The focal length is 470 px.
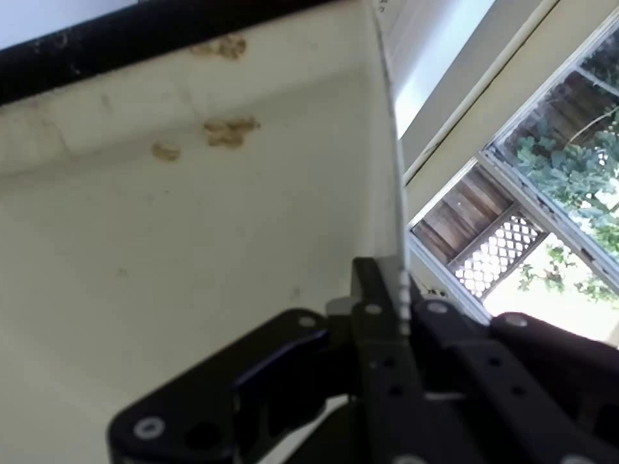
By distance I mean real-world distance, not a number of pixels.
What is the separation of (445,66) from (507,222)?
3.79 meters

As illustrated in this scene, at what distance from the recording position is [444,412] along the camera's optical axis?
8.9 centimetres

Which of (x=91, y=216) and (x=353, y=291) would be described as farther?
(x=91, y=216)

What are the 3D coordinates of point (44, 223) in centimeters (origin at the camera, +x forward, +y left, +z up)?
(20.5, 11.7, 0.4)

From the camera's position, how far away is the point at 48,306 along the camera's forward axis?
210mm

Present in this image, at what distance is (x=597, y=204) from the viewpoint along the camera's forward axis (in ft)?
10.66

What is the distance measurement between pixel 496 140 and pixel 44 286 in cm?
59.3

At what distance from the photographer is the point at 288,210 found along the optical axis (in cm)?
19.9

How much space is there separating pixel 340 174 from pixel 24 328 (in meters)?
0.16

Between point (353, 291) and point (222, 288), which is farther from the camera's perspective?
point (222, 288)

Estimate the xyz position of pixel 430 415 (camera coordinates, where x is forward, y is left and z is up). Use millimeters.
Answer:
(83, -21, -32)

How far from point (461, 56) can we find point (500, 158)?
0.17m

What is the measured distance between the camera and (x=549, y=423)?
79 mm

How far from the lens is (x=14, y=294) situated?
8.26 inches

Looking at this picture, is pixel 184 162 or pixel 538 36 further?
pixel 538 36

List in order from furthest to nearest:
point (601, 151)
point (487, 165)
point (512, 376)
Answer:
point (601, 151) > point (487, 165) > point (512, 376)

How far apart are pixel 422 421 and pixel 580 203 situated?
3.67 metres

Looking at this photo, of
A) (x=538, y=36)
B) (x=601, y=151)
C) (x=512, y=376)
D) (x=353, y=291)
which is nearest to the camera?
(x=512, y=376)

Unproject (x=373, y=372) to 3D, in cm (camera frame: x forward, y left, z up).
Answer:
(9.3, -1.3, -2.8)

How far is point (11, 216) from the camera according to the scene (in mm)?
205

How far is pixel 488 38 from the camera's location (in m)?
0.52

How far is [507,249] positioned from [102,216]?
13.280 ft

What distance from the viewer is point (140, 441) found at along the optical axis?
3.13 inches
